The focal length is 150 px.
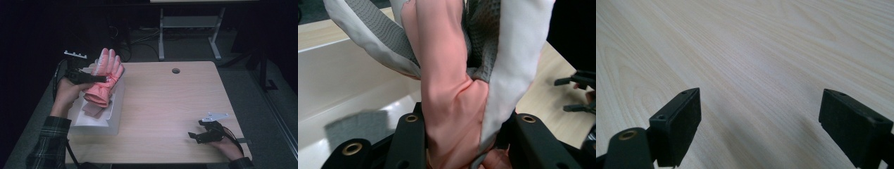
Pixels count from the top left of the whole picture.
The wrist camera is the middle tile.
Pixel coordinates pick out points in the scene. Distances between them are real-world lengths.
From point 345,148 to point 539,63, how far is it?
22.35 inches

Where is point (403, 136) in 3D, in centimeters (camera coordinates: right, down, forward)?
(-1.8, 2.1, 6.2)

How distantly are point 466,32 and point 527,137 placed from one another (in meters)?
0.059

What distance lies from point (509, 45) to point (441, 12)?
3.1cm

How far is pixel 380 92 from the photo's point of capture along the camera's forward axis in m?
0.299

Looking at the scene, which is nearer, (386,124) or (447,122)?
(447,122)

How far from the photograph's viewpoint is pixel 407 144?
0.058 metres

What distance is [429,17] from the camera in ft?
0.212

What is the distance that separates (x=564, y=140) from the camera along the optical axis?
39.0 centimetres

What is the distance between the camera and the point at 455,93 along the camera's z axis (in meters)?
0.069

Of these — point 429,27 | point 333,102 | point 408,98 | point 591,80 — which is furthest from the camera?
point 591,80

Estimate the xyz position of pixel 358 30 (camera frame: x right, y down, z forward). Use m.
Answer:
(-0.052, -0.032, 0.089)

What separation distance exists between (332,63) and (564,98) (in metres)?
0.576

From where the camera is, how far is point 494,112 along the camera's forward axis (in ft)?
0.232

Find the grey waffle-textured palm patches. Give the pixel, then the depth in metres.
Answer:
[382,32], 0.094 metres

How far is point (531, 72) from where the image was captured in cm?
6.5

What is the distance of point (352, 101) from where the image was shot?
0.920 ft

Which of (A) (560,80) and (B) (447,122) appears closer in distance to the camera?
(B) (447,122)
